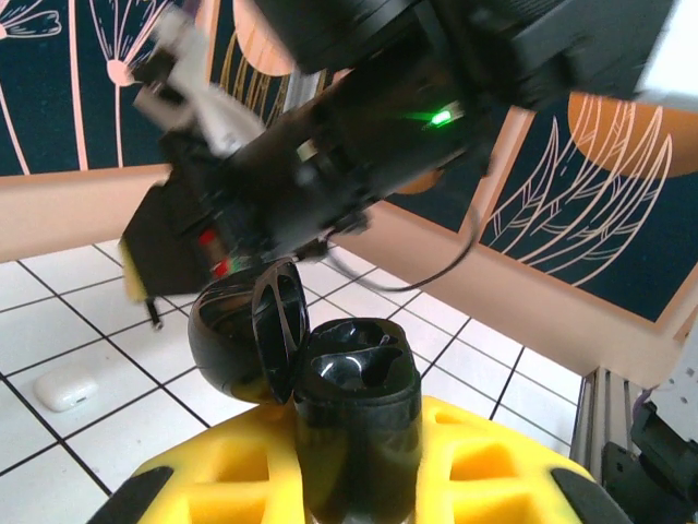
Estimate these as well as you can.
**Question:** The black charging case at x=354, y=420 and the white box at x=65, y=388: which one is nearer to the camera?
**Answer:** The black charging case is closer.

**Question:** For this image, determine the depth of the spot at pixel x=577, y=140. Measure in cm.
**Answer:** 68.6 centimetres.

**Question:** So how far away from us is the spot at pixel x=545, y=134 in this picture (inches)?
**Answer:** About 27.8 inches.

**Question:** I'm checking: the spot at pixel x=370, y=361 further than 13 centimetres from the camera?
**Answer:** no

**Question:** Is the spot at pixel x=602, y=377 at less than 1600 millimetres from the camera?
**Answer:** yes

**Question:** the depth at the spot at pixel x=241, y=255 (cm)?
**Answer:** 18.6 centimetres or so.

